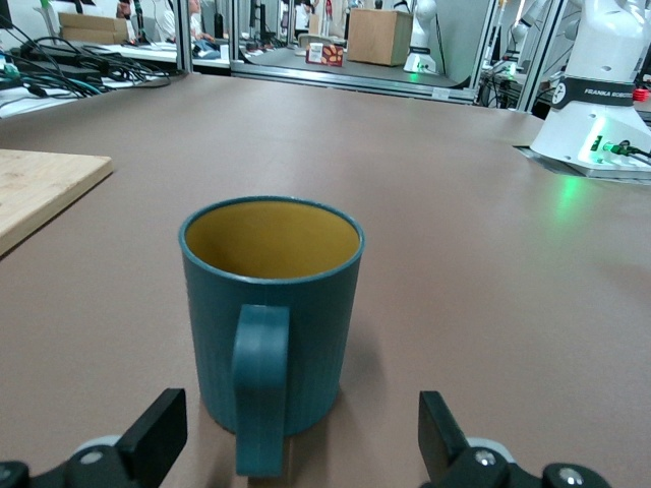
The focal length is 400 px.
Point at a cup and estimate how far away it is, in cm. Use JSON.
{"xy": [272, 261], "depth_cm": 22.0}
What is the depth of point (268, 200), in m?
0.206
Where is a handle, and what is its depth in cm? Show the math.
Location: (262, 327)
Opposite edges: (235, 390), (285, 392)
Apparent size = sqrt((285 - 235)^2 + (392 - 390)^2) = 50 px
Actual size ≈ 1.6 cm
Distance = focal length * actual size / apparent size = 400 * 1.6 / 50 = 12.8 cm
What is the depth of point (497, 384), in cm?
23.2
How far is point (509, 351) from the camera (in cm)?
25.9
